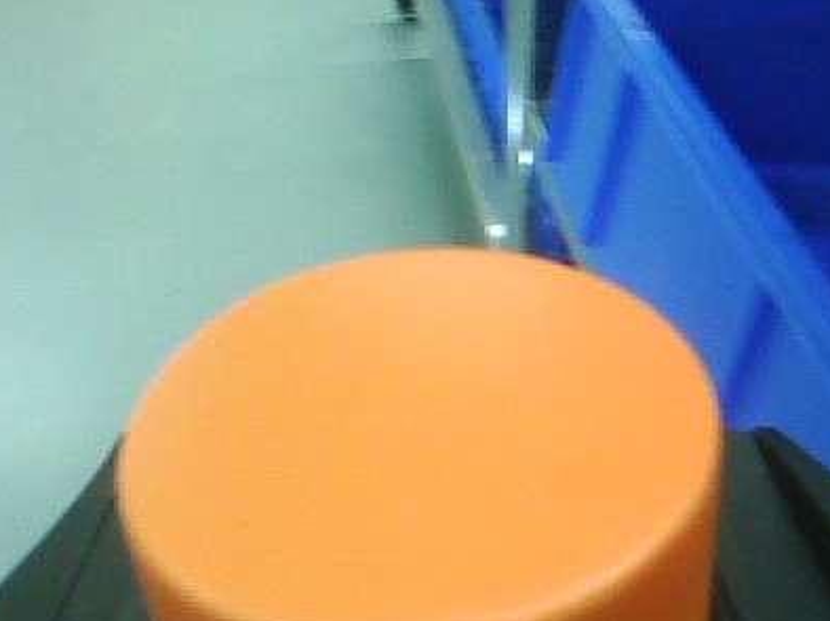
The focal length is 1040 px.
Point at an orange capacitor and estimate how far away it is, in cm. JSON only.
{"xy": [420, 474], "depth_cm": 7.6}
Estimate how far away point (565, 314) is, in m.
0.09
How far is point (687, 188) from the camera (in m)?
0.53
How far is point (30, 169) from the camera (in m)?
2.02
